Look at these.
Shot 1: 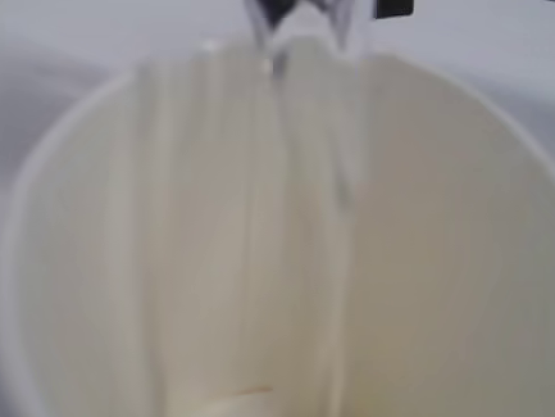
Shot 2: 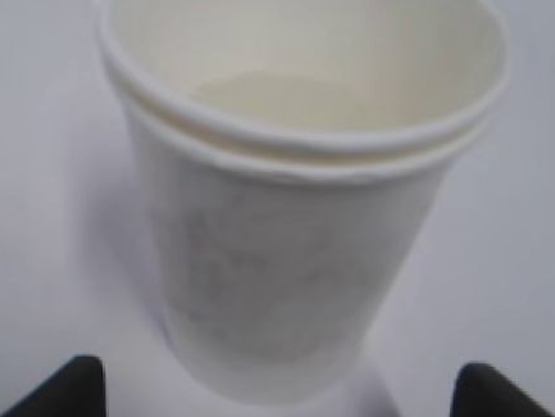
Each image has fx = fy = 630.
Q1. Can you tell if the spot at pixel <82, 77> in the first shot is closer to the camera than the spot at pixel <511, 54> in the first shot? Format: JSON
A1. {"result": true}

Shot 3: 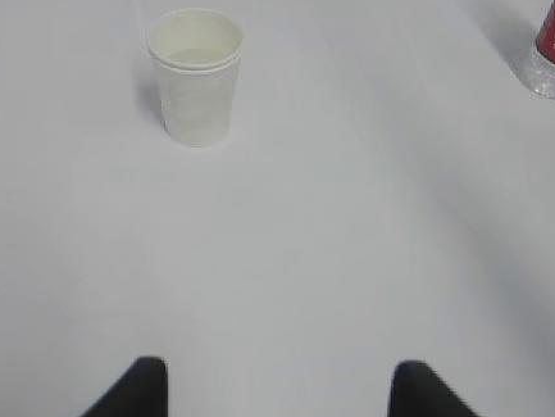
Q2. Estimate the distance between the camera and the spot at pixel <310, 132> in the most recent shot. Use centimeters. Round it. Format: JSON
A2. {"result_cm": 52}

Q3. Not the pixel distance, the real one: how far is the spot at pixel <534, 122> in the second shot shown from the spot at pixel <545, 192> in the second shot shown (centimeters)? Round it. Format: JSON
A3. {"result_cm": 4}

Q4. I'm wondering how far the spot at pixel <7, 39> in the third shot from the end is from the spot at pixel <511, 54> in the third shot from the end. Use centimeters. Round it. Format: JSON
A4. {"result_cm": 32}

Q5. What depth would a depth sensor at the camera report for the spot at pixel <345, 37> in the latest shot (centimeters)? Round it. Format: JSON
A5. {"result_cm": 61}

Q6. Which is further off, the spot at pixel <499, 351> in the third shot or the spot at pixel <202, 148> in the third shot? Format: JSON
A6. {"result": "spot at pixel <202, 148> in the third shot"}

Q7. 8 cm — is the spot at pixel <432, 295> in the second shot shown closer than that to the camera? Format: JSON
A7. {"result": false}

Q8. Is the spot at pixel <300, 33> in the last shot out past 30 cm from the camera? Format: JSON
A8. {"result": true}

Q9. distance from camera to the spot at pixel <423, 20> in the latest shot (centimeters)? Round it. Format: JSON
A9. {"result_cm": 64}

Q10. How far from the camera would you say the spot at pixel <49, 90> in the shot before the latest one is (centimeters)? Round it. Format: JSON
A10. {"result_cm": 22}

